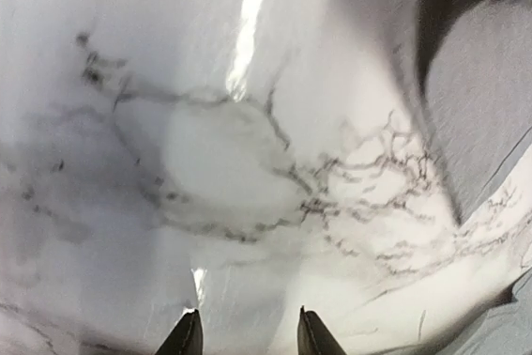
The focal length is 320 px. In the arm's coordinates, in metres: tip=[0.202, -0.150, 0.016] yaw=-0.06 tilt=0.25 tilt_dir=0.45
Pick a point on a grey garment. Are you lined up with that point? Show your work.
Grey garment: pixel (467, 54)
Going straight down, the gripper lands at: (242, 304)
Gap right in the image ~ 0.089 m
Gap up in the image ~ 0.086 m
Image right, in the arm's axes = (cos(yaw), sin(yaw)) = (cos(-0.06), sin(-0.06)) = (0.998, -0.060)
Image up, in the arm's axes = (-sin(yaw), cos(yaw)) = (0.060, 0.998)
Move = gap right * image right + gap up * image up = 0.089 * (0.998, -0.060) + 0.086 * (0.060, 0.998) = (0.094, 0.080) m
Goal = tip + move = (0.202, -0.150) + (0.094, 0.080) = (0.296, -0.070) m
Distance to move = sqrt(0.094**2 + 0.080**2) = 0.123 m
Lined up (within 0.02 m)? 0.123 >= 0.02, so no
